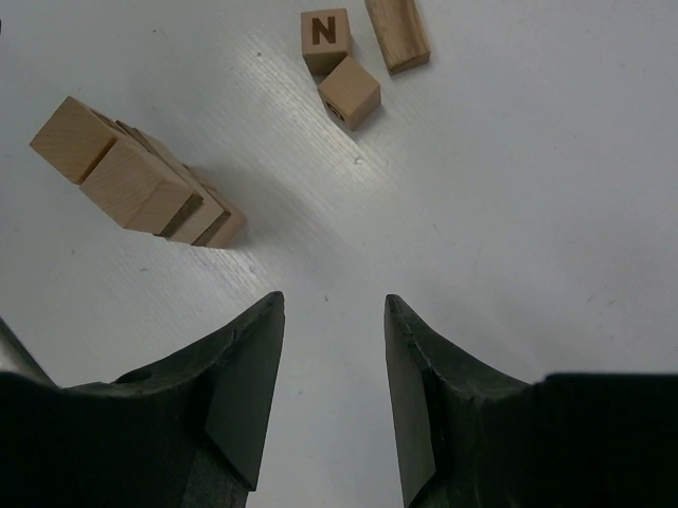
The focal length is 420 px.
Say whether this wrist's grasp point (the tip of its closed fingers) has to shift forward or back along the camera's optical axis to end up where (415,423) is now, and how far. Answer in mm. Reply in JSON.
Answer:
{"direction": "back", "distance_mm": 72}

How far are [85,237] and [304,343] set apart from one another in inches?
7.25

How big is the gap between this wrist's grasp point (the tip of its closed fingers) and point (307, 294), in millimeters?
146

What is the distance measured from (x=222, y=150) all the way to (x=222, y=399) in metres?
0.253

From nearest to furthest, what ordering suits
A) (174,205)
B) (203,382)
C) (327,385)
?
(203,382) → (174,205) → (327,385)

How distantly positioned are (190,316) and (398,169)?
0.182 metres

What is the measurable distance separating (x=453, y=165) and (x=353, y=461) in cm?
21.6

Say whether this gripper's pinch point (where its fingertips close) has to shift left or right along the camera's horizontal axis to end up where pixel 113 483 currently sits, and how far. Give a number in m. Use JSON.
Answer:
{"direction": "left", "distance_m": 0.024}

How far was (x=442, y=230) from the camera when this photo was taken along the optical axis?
286mm

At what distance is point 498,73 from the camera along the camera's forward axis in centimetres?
28.7

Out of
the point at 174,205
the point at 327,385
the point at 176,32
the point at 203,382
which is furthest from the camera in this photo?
the point at 176,32

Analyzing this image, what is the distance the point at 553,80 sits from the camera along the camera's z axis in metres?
0.283

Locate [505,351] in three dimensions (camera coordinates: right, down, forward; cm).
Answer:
(10.6, 6.7, 27.9)

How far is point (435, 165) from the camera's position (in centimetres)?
28.8

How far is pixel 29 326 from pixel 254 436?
29.8 centimetres

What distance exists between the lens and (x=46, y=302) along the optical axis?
312mm

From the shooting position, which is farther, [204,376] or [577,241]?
[577,241]

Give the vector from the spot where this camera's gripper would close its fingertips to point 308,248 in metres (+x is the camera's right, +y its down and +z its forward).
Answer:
(-0.022, -0.021, 0.145)

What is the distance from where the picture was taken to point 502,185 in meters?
0.283

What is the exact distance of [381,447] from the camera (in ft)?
0.931

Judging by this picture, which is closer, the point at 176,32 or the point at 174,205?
the point at 174,205

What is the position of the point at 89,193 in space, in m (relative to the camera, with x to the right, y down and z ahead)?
(-0.116, -0.026, 0.185)

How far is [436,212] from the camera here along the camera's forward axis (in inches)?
11.29

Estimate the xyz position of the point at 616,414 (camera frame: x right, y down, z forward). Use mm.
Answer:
(21, 13, 32)

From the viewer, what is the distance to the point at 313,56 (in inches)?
10.70

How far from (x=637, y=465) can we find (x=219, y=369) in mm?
70
